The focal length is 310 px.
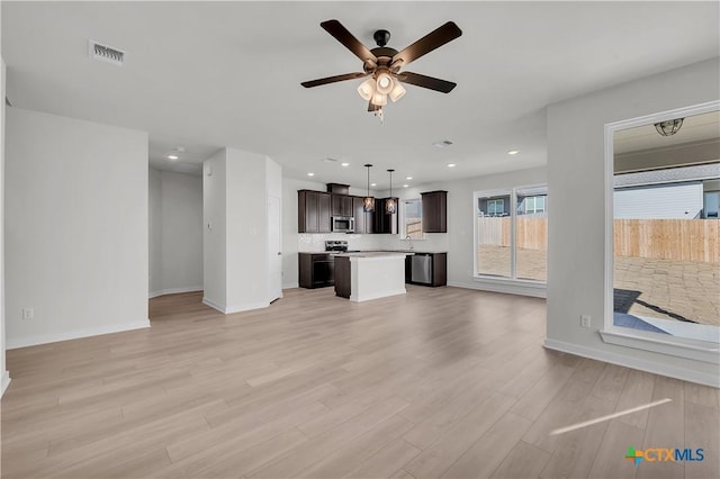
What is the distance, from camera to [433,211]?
8203 mm

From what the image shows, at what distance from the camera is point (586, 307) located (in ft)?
10.5

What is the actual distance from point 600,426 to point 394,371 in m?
1.52

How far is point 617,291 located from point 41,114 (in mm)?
6669

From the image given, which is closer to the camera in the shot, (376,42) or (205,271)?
(376,42)

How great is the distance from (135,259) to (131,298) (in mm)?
537

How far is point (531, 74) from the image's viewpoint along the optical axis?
9.20 feet

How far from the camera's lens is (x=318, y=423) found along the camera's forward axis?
6.79 feet

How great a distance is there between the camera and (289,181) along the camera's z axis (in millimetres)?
7793

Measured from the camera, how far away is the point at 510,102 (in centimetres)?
338

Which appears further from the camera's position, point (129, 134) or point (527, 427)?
point (129, 134)

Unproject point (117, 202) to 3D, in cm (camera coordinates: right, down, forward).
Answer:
(-323, -49, 411)

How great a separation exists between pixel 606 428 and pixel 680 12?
9.08ft

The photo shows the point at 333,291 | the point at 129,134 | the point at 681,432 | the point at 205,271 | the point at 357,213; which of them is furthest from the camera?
the point at 357,213

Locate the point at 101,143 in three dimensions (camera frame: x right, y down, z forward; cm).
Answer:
(-335, -125, 400)

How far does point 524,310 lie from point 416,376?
3.39 metres

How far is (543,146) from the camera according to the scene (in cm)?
502

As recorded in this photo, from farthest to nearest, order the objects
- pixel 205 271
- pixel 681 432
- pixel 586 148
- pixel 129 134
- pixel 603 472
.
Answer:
pixel 205 271 → pixel 129 134 → pixel 586 148 → pixel 681 432 → pixel 603 472

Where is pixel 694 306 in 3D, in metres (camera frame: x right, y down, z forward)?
(3.10, 0.62, 2.86)

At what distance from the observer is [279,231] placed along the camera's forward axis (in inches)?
256

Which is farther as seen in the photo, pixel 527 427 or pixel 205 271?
pixel 205 271

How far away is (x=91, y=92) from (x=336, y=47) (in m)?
2.64

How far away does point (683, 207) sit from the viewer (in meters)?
3.02
